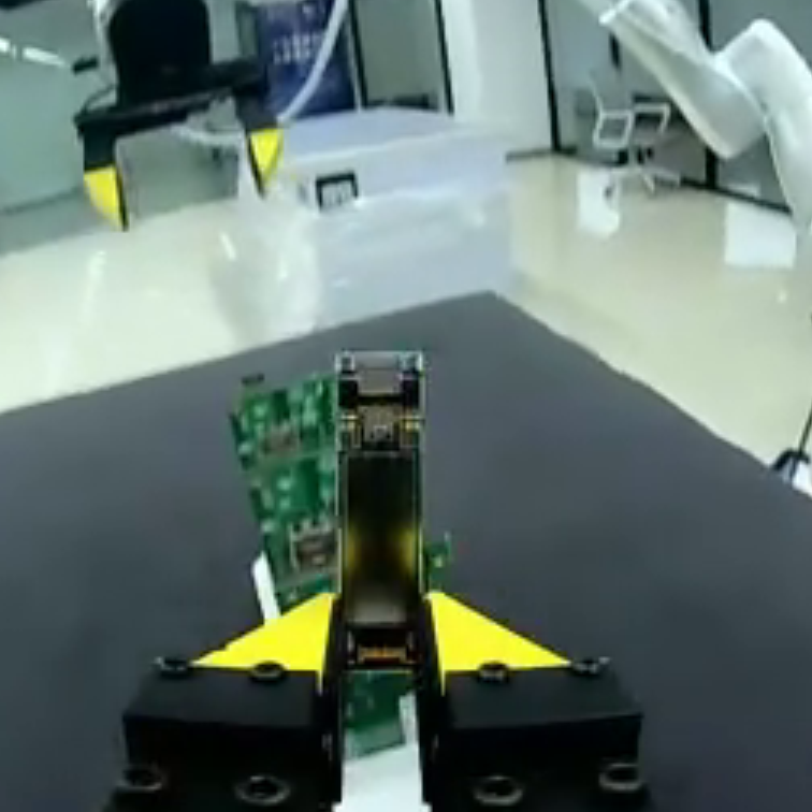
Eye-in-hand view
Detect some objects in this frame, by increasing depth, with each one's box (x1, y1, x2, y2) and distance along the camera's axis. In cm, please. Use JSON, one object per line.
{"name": "green circuit board", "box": [232, 374, 451, 760], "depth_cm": 36.4}
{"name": "white office chair", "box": [583, 68, 680, 193], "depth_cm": 497.6}

